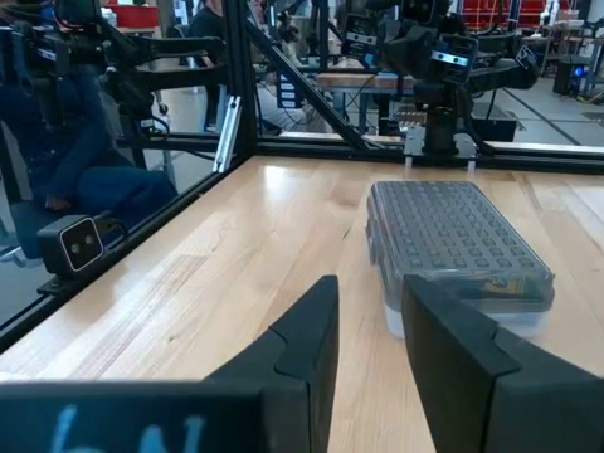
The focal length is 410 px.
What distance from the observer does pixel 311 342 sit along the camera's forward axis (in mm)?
69

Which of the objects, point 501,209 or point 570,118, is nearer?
point 501,209

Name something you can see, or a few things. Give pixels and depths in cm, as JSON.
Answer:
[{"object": "green-and-yellow crayon box", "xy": [498, 290], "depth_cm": 28.5}]

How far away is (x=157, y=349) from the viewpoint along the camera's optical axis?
32.4 centimetres

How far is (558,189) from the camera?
0.588 m

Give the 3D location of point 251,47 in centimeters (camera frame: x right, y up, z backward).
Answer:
(-9.2, 33.1, -76.0)

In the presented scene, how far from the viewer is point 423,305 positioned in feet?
0.284

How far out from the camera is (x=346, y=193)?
613 mm

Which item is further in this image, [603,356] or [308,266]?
[308,266]

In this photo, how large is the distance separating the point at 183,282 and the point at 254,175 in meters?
0.327

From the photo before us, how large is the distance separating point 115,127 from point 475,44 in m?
0.711

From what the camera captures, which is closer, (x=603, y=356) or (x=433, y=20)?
(x=603, y=356)

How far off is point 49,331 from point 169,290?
0.098 m

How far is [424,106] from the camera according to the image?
0.670 metres

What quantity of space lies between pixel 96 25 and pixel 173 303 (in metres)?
0.658

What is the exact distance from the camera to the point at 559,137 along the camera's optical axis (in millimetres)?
3385

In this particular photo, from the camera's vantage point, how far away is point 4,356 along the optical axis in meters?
0.337

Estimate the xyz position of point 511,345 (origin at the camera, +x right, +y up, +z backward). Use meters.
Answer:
(0.035, -0.020, -0.064)
